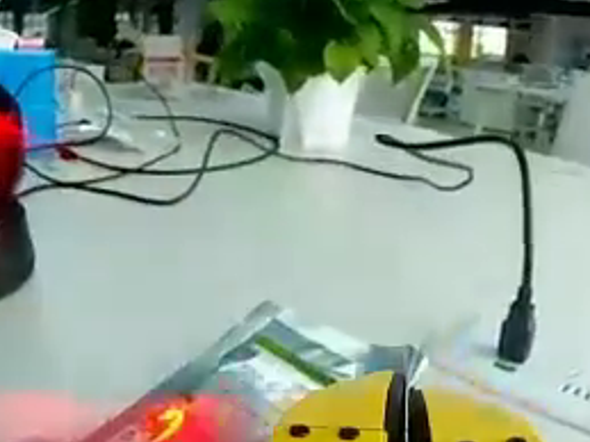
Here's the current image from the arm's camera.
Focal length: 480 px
Q: What's the range from the camera to point (233, 14)? Answer in cm. Tell me briefly.
A: Depth: 60.7 cm.
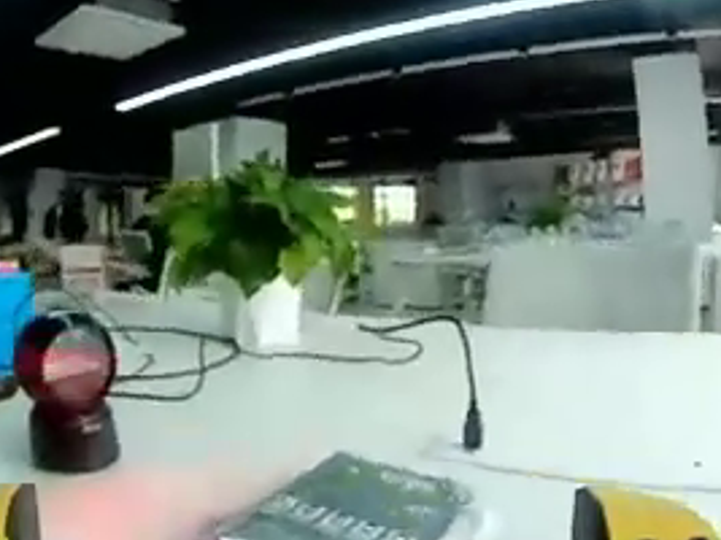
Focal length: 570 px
Q: What's the range from the camera to point (403, 390)? Answer in cm. Tell me briefly.
A: Depth: 68.2 cm.
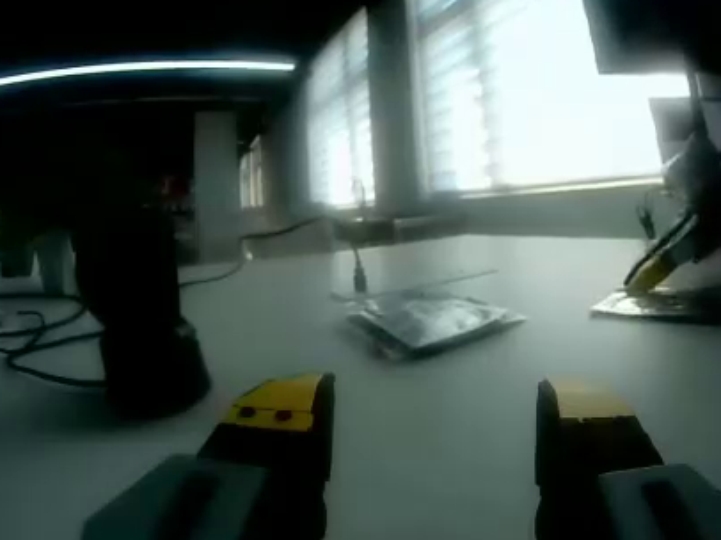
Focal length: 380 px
Q: What's the range from the camera to point (682, 162)? Answer in cm. Tell me briefly.
A: Depth: 28.5 cm.
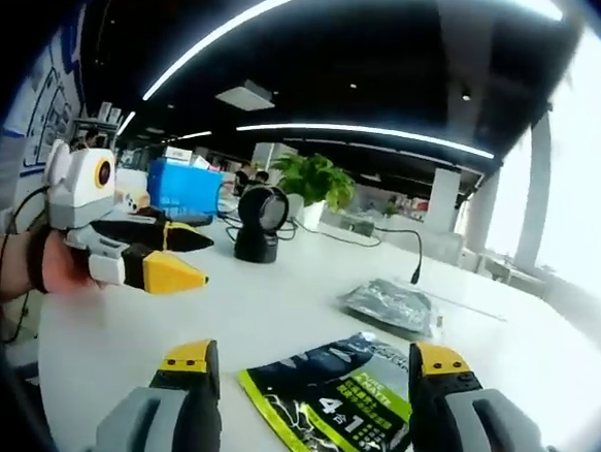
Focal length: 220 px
Q: What's the range from the camera to point (305, 339)? Answer in cm. Tell me briefly.
A: Depth: 19.4 cm.
